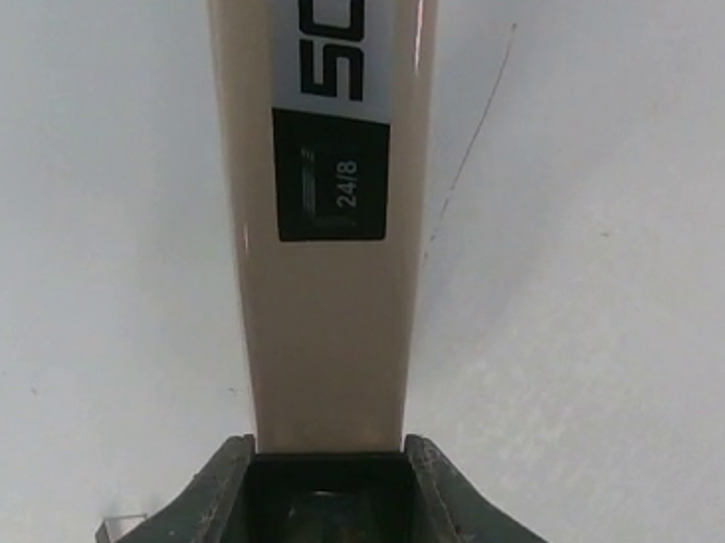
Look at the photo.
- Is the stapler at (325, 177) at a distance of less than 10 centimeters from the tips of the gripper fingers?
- yes
